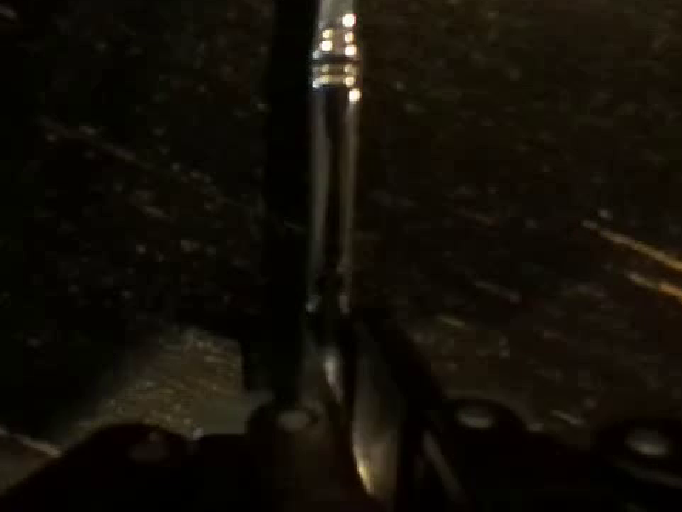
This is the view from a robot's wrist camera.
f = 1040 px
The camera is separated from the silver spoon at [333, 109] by 7 inches.
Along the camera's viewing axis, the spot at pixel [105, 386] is 7 inches out.
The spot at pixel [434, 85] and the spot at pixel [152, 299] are 2 inches apart.
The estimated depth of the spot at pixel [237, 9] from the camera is 7 inches.
